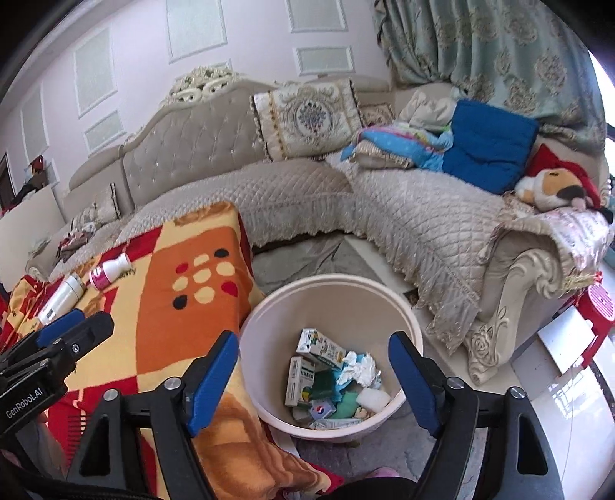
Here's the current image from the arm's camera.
Give me the range from the camera to the surface at column 263, row 270. Use centimetres.
=> 115.1
what depth is the surface at column 353, row 194 at
Use centimetres.
=> 114.4
Can you tell how far the surface at column 279, row 345 is from the camera? Use centimetres.
=> 43.1
How far away from the viewer does the bin located at column 269, row 319 sit? Use centimetres.
=> 39.3
I want the one farther from the camera, the surface at column 500, row 309 or the surface at column 243, row 426.
=> surface at column 500, row 309
depth of the cartons located at column 321, row 348
Use centimetres.
=> 44.0
